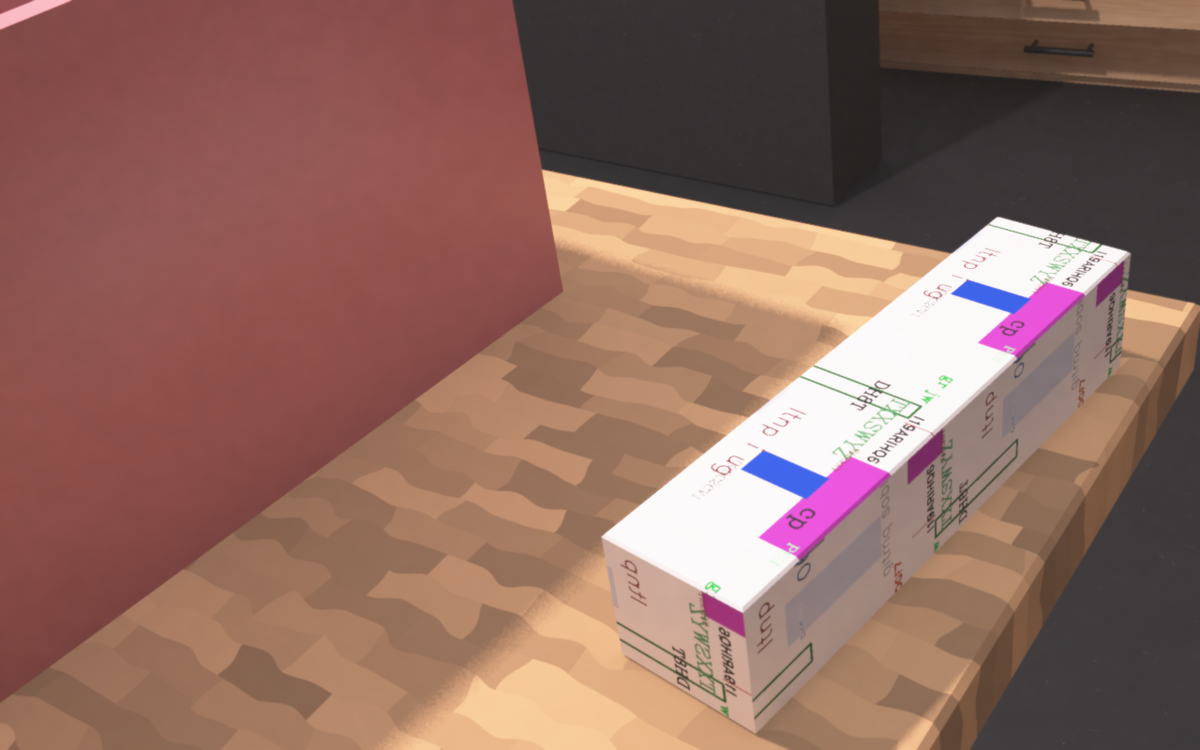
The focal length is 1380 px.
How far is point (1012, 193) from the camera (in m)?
1.927
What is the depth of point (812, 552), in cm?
33.3
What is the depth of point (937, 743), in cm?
33.8
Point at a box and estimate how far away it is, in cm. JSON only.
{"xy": [862, 468], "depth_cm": 35.3}
